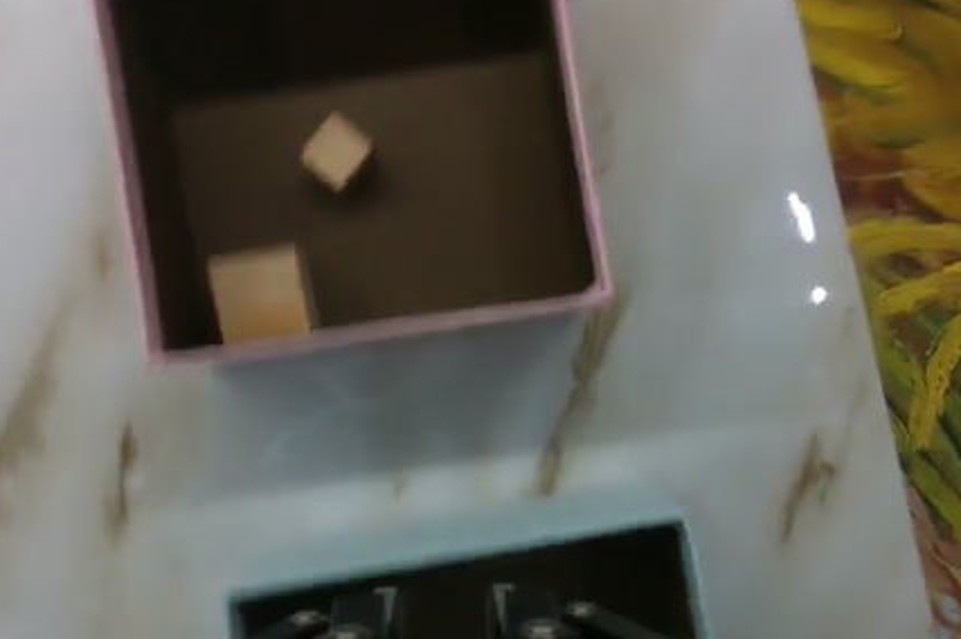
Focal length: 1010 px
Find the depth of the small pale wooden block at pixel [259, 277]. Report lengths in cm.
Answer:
34.7 centimetres.
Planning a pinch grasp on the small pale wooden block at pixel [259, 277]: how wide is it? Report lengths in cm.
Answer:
3.2 centimetres.
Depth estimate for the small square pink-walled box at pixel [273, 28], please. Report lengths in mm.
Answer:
377 millimetres.
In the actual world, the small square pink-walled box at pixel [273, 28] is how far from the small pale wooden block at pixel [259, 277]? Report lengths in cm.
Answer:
9.8 centimetres.
